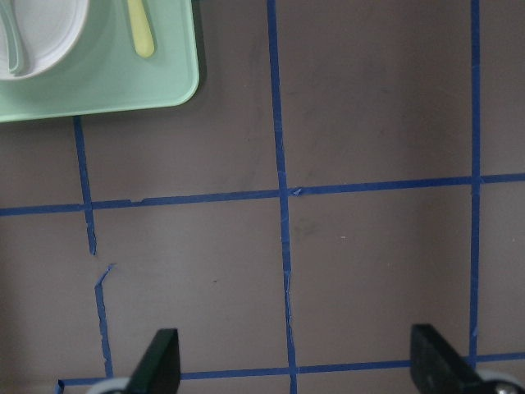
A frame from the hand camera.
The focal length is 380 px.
Q1. The mint-green rectangular tray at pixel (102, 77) within 530mm of the fingers' ends? Answer yes or no.
A1. yes

